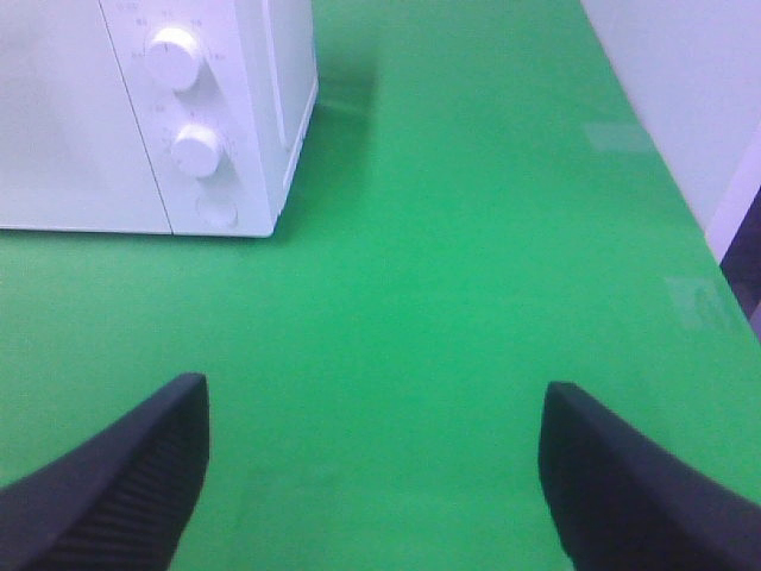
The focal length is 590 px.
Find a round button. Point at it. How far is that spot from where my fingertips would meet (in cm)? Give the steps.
Where the fingertips would meet: at (381, 418), depth ~ 12.0 cm
Round button: at (173, 50), depth ~ 40.6 cm
Forward = object depth - fingertip depth = 40.6 - 12.0 = 28.6 cm
Right of the fingertips ~ -14.1 cm
Down from the fingertips ~ -17.6 cm
Total distance = sqrt(forward**2 + right**2 + down**2) = sqrt(28.6**2 + (-14.1)**2 + (-17.6)**2) = 36.4 cm
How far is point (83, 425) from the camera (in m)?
0.418
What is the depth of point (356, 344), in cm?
46.9
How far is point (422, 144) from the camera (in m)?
0.672
